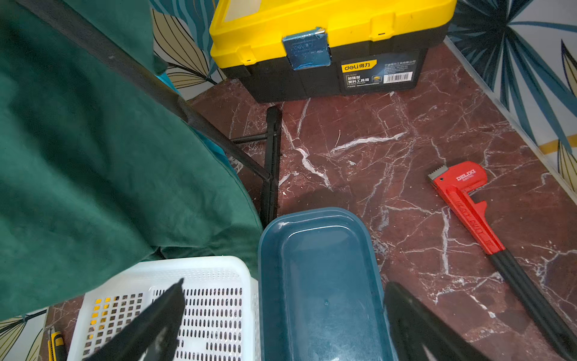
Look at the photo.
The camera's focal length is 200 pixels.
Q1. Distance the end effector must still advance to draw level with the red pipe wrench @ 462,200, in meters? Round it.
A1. around 0.18 m

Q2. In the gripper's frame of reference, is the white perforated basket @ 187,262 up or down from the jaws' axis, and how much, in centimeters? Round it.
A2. down 16 cm

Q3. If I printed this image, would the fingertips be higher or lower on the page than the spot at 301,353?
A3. higher

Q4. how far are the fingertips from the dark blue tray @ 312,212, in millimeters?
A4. around 208 mm

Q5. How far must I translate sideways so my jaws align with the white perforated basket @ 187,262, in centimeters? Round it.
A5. left 15 cm

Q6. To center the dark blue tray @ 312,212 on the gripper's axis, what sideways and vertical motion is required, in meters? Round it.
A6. right 0.04 m, down 0.09 m

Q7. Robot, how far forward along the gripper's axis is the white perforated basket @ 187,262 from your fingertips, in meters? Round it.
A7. around 0.16 m

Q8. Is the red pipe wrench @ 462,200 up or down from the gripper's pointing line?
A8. down

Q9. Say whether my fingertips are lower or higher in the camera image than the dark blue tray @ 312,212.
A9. lower

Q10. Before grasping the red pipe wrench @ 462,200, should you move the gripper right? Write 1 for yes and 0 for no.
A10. 1

